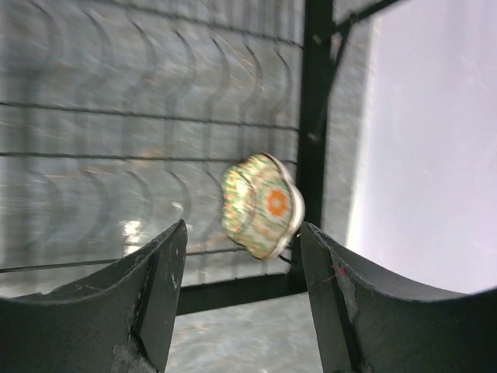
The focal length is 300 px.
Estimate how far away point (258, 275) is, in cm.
33.6
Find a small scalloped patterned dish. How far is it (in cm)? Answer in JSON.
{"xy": [262, 207], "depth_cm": 32.1}
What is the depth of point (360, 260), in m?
0.094
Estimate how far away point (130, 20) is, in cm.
26.8
